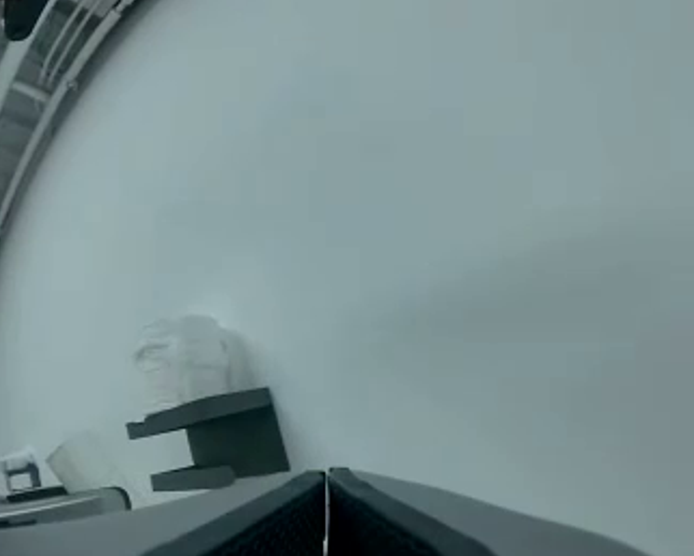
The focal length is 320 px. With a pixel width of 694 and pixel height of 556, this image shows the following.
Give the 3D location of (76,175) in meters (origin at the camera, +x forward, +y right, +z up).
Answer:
(0.828, -0.850, 0.344)

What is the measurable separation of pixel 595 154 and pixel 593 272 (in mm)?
106

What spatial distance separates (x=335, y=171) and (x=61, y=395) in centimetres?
90.6

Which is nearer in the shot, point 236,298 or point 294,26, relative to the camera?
point 236,298

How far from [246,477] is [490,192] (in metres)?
0.40

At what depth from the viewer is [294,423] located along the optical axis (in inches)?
12.89

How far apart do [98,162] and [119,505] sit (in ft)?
3.06

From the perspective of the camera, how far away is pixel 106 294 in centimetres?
57.5

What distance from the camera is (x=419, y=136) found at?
0.32 m

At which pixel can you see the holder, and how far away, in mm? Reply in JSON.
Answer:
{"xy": [214, 436], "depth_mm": 370}

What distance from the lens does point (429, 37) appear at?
1.103 feet

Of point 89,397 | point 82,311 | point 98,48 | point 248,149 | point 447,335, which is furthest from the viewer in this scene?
point 98,48

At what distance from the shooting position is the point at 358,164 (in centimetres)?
34.8

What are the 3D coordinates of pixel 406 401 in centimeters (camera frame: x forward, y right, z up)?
(28.0, 5.5, -11.1)

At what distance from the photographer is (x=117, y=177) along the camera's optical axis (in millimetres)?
649

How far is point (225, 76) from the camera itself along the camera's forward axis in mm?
508

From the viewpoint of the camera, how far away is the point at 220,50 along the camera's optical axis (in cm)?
53.8

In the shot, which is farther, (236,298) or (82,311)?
(82,311)
